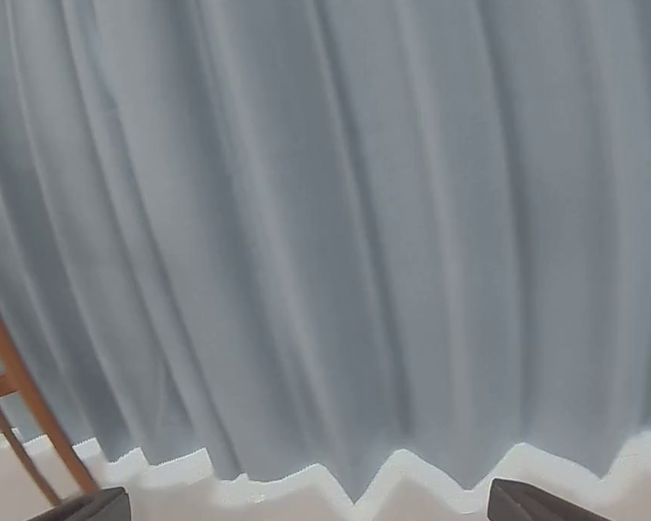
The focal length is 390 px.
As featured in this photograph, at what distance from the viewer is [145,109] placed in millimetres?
503

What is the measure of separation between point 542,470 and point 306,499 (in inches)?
15.96

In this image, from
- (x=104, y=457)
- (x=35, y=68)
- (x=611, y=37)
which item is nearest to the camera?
(x=611, y=37)

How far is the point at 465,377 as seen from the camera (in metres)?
0.487

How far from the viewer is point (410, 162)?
445mm

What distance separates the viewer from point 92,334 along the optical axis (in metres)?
0.653

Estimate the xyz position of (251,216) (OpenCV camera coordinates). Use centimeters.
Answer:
(-11.0, -6.6, 58.2)

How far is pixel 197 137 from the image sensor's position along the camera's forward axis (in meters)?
0.534

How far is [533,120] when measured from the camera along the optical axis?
17.05 inches

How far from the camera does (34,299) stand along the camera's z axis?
0.670 m

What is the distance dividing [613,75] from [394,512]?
2.161ft

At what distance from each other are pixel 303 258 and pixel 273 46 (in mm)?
267

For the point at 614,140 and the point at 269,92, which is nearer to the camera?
the point at 614,140

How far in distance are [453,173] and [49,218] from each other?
709 millimetres

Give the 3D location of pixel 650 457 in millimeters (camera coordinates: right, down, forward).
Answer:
(540, 309, 488)

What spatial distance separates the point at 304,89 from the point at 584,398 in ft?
1.839

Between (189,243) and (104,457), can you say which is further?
(104,457)

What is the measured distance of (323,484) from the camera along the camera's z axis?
64.4 cm

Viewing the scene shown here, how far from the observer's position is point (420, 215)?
1.503 ft

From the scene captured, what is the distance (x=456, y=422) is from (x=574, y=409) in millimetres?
176

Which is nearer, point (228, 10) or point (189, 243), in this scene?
point (228, 10)

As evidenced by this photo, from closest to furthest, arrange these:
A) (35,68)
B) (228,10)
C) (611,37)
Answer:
(611,37) < (228,10) < (35,68)

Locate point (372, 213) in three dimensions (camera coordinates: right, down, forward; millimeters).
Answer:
(64, -64, 536)
